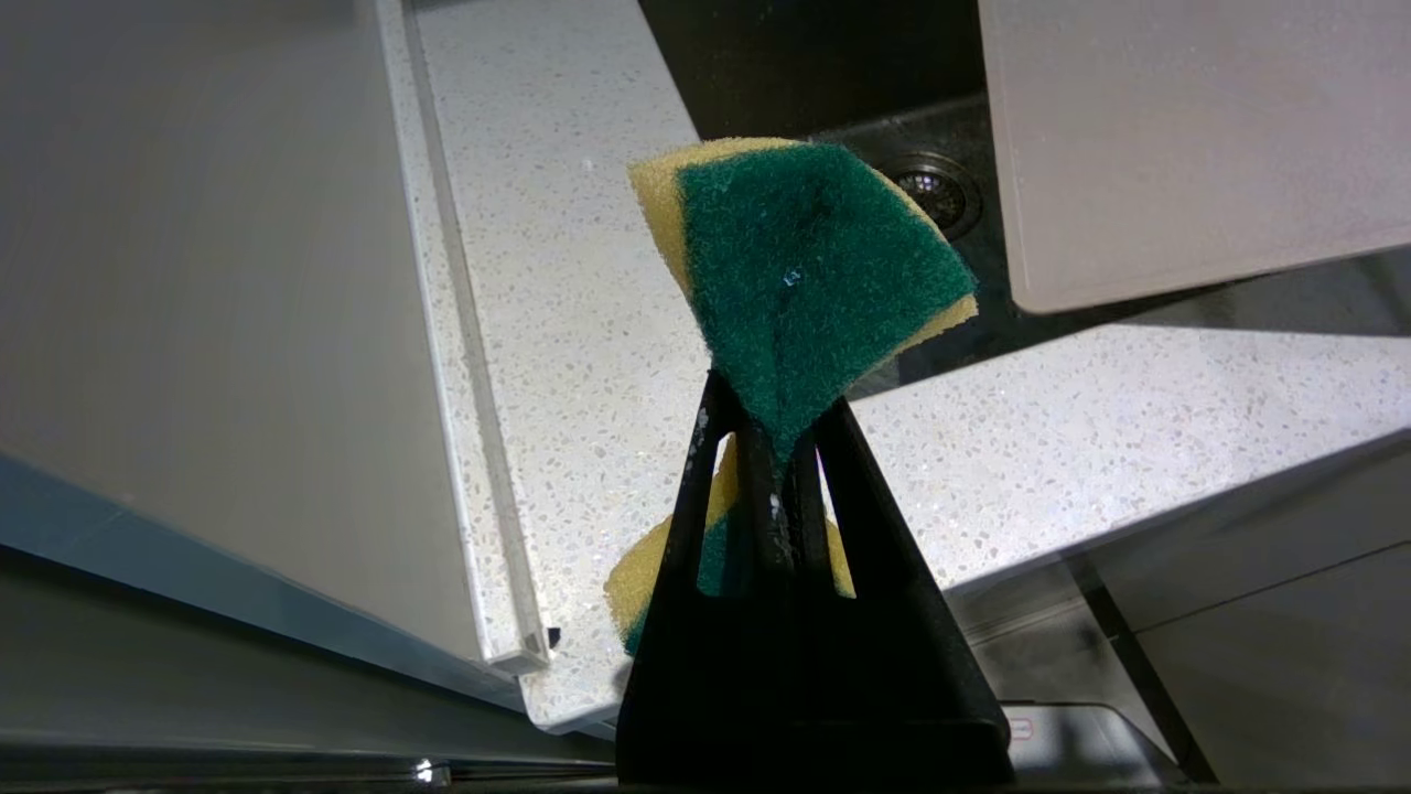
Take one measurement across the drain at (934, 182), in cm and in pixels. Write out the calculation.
True span ~ 10.2 cm
Opposite edges: (907, 154), (975, 224)
Apparent span = sqrt((975 - 907)**2 + (224 - 154)**2) = 98 px
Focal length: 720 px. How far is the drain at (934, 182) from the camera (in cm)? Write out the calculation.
Depth = focal length * true span / apparent span = 720 * 10.2 / 98 = 74.9 cm
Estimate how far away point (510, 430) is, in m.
0.353
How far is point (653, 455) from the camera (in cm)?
34.3
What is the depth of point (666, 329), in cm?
37.8
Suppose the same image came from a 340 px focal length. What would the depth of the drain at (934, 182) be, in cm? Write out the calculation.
Depth = focal length * true span / apparent span = 340 * 10.2 / 98 = 35.4 cm
